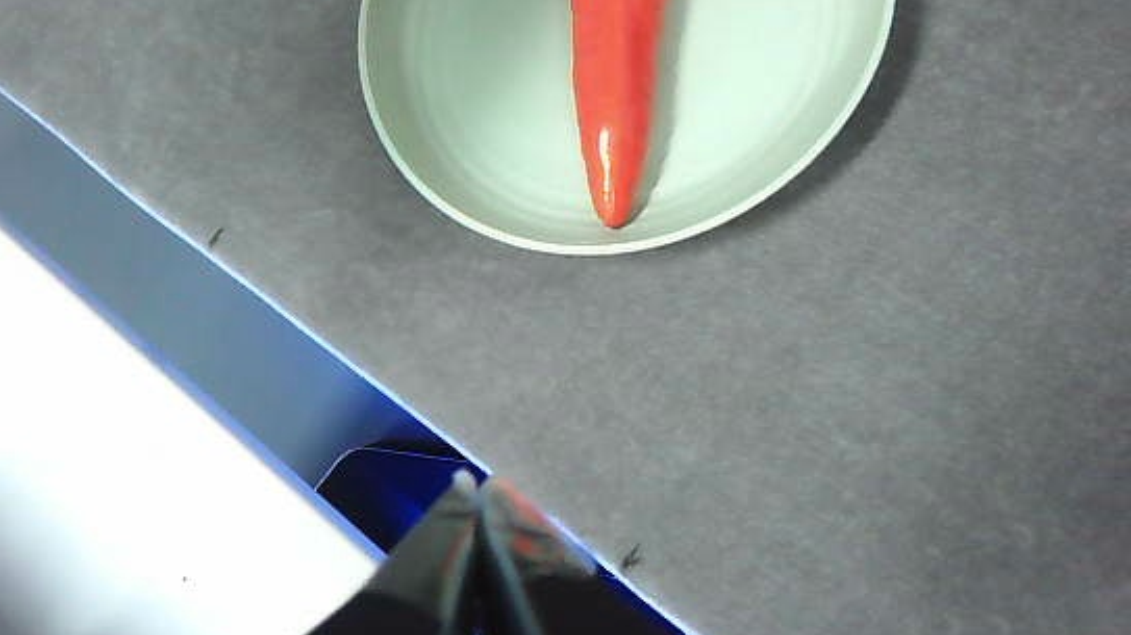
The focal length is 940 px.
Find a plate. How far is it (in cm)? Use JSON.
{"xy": [467, 100], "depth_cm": 38.0}
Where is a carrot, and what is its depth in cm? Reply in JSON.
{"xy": [619, 17], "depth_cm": 33.4}
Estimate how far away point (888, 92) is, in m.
0.337
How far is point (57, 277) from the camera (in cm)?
48.5
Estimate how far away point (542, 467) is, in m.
0.342
